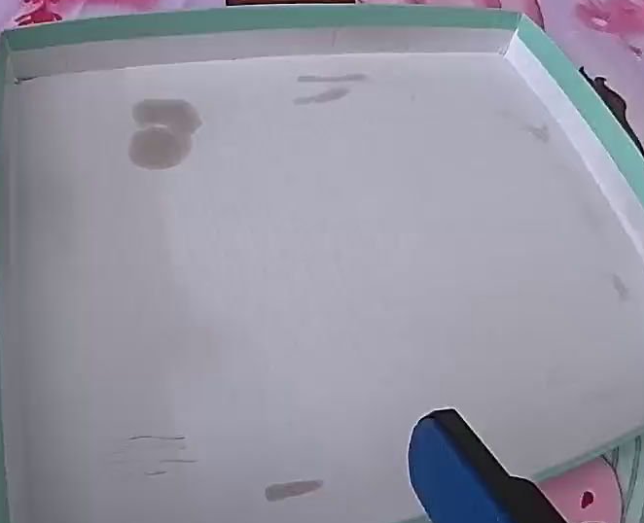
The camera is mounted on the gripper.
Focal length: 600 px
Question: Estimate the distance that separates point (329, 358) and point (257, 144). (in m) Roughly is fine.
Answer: 0.10 m

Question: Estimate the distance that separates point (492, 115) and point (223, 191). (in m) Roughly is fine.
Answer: 0.16 m

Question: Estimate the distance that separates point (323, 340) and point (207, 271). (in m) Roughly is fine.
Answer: 0.05 m

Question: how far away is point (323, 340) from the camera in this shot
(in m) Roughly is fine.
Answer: 0.21 m

